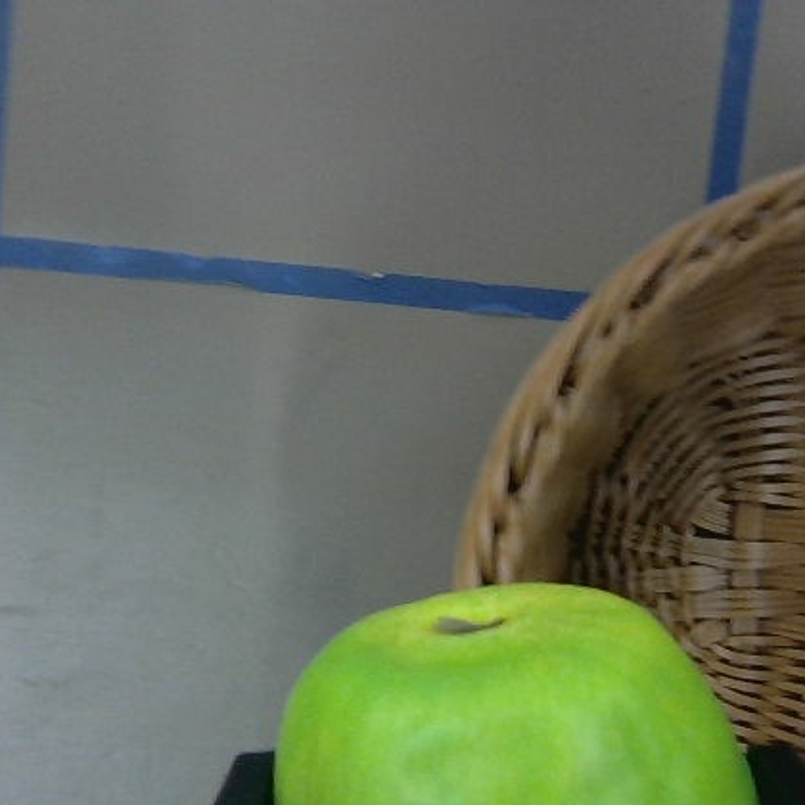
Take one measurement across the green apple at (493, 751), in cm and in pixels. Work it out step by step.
True size ~ 7.6 cm
Edge pixels: (276, 751), (738, 751)
Apparent size = 738 - 276 = 462 px
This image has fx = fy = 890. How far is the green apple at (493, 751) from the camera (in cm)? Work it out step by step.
Distance = focal length * true size / apparent size = 890 * 7.6 / 462 = 14.6 cm
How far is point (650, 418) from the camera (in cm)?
27.7
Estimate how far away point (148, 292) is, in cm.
28.5
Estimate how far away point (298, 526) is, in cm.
29.2
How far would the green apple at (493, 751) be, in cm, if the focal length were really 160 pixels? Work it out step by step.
Distance = focal length * true size / apparent size = 160 * 7.6 / 462 = 2.6 cm
